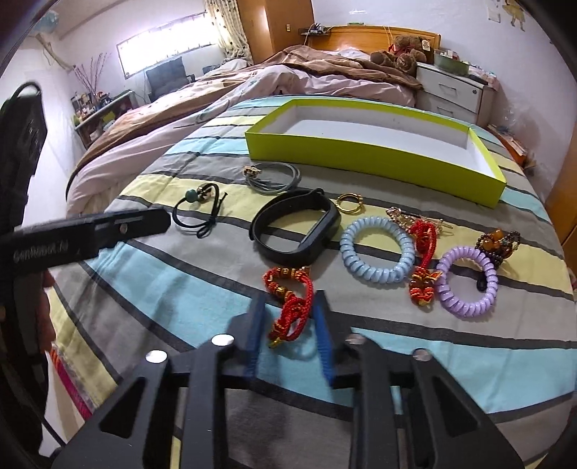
Seen from the camera, the spot at pixel [114, 350] lies at a depth of 11.2 cm.
Seen from the camera, the spot at pixel [464, 291] lies at a depth of 11.1 cm.
Seen from the camera, the spot at pixel [438, 112] lies at a depth of 83.3 cm.
